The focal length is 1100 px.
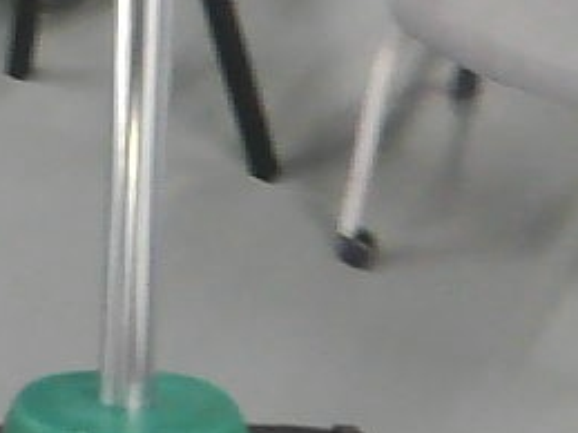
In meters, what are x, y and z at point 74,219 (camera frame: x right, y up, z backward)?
(-0.348, -0.005, -1.780)

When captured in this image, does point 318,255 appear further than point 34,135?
No

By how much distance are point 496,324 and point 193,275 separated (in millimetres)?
448

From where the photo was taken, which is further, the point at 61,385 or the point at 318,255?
the point at 318,255

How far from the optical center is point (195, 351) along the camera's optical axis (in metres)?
1.590

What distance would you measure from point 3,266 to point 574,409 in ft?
2.785

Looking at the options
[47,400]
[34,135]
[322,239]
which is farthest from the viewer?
[34,135]

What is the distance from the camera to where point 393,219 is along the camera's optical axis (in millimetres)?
1816

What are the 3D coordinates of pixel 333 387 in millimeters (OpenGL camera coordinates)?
(60, -237, -1560)

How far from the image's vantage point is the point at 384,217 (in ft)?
5.969

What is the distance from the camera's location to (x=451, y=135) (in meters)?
1.982

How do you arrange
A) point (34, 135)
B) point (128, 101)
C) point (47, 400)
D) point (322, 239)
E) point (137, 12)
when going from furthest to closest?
1. point (34, 135)
2. point (322, 239)
3. point (137, 12)
4. point (128, 101)
5. point (47, 400)

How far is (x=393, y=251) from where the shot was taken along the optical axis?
1761mm

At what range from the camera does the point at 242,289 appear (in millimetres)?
1683

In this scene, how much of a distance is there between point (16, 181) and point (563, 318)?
2.919 ft

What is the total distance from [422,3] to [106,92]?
74.0 centimetres

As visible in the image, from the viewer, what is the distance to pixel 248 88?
1.778m

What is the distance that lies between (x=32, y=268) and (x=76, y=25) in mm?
694

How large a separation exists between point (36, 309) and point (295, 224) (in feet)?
1.442

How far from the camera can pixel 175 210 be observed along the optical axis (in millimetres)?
1803

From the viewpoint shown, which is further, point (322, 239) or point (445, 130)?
point (445, 130)

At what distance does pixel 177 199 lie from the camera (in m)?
1.825

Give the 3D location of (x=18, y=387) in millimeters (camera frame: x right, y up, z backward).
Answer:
(-377, -241, -1521)
